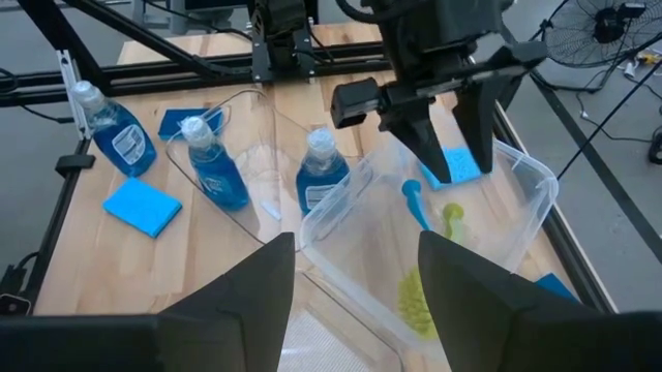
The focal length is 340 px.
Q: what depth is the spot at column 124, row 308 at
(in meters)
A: approximately 0.44 meters
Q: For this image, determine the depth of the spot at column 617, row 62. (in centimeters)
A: approximately 186 centimeters
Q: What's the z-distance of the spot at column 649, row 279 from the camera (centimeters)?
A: approximately 128 centimeters
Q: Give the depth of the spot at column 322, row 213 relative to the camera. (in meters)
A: approximately 0.36 meters
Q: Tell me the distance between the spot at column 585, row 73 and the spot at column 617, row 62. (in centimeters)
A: approximately 15 centimeters
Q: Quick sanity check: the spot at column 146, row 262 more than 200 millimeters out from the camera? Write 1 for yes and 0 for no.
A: 1
